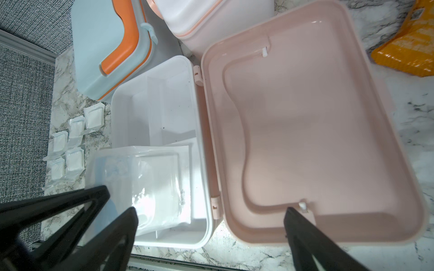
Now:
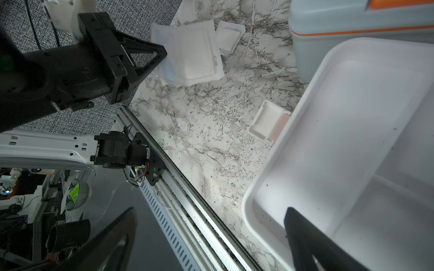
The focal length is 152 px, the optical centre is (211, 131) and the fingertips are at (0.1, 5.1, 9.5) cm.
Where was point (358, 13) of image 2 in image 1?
[105, 78]
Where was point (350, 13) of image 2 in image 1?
[102, 80]
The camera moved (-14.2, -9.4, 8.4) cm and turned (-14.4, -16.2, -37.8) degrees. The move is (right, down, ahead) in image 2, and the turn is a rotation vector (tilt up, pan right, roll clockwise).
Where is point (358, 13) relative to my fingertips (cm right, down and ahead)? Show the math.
Same point in image 1: (105, 78)
Lens distortion: small
With the camera's turn undone = (105, 78) rotated by (14.4, 16.2, 37.8) degrees = (212, -5)
Parallax in x = 212 − 358 = -146 px
Pixels from centre = 212 − 211 = 1 px
Depth = (focal length × move right − pixels from centre × move ahead) / parallax = (152 × (-14.2) − 1 × 8.4) / (-146) = (-2158.4 − 8.4) / (-146) = -2166.8 / (-146) = 14.8 cm
Right of the camera ≈ 14.4 cm
Down from the camera ≈ -10.7 cm
From the fingertips = (right, down, depth) − fingertips = (14.4, -10.7, 14.8) − (0.1, 5.1, 9.5) = (14.3, -15.8, 5.3) cm
Would the fingertips close on that exact spot? no
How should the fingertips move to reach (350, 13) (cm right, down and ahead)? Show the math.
Same point in image 1: (102, 80)
Lens distortion: small
With the camera's turn undone = (102, 80) rotated by (14.4, 16.2, 37.8) degrees = (208, -4)
Parallax in x = 208 − 350 = -142 px
Pixels from centre = 208 − 211 = -3 px
Depth = (focal length × move right − pixels from centre × move ahead) / parallax = (152 × (-14.2) − (-3) × 8.4) / (-142) = (-2158.4 − (-25.2)) / (-142) = -2133.2 / (-142) = 15.0 cm
Right of the camera ≈ 13.9 cm
Down from the camera ≈ -10.9 cm
From the fingertips = (right, down, depth) − fingertips = (13.9, -10.9, 15.0) − (0.1, 5.1, 9.5) = (13.8, -16.0, 5.5) cm
Would the fingertips close on that exact spot? no
